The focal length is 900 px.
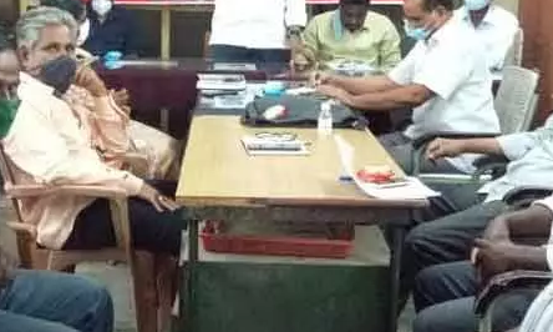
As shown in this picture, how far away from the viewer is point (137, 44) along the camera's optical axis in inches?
220

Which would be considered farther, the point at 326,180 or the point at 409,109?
the point at 409,109

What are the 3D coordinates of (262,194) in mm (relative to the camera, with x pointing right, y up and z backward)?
(-37, -68, -2231)

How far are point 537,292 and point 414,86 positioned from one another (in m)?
1.66

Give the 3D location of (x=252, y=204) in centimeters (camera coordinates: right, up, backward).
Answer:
(-6, -9, -220)

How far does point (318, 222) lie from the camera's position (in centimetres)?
235

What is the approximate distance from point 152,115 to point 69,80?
219cm

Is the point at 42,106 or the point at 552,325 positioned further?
the point at 42,106

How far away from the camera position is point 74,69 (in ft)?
10.1

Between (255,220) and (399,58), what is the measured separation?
3001 mm

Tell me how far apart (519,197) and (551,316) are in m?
1.32

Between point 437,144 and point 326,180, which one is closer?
point 326,180

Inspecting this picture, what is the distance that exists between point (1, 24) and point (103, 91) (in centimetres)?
196

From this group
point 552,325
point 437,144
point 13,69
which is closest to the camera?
point 552,325

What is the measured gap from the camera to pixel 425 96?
362cm

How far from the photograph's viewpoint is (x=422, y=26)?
13.0 feet

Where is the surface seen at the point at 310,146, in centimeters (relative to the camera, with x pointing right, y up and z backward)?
(11, 6, -287)

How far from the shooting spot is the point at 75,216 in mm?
2761

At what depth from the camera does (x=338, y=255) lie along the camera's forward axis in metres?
2.32

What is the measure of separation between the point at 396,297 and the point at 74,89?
1644 mm

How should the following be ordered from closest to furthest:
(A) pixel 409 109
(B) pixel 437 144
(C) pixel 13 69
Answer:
1. (C) pixel 13 69
2. (B) pixel 437 144
3. (A) pixel 409 109

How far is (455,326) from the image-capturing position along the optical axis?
7.37 ft

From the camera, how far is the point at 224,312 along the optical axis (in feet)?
7.48
